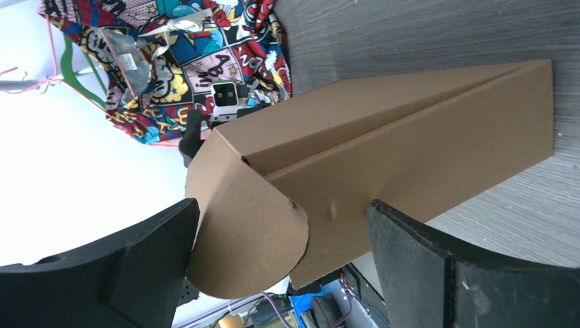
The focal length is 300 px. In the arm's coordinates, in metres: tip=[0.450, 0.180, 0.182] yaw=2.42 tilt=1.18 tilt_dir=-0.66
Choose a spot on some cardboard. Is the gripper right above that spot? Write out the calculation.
Cardboard: at (412, 140)
Spot straight below the gripper: (526, 115)
Error right in the image ≈ 0.005 m (measured parallel to the ground, though from here the point appears left of the landing spot)
Error up in the image ≈ 0.024 m (measured parallel to the ground, though from here the point appears below the landing spot)
Image right, in the arm's axes = (cos(yaw), sin(yaw)) = (cos(2.42), sin(2.42)) = (-0.751, 0.661)
Image up, in the arm's axes = (-sin(yaw), cos(yaw)) = (-0.661, -0.751)
Move = error right · image right + error up · image up = 0.005 · (-0.751, 0.661) + 0.024 · (-0.661, -0.751) = (-0.020, -0.015) m
New position = tip + move = (0.450, 0.180) + (-0.020, -0.015) = (0.430, 0.165) m
Length of the move = √((-0.020)² + (-0.015)²) = 0.025 m
Lined up (within 0.02 m)? 0.025 ≥ 0.02, so no
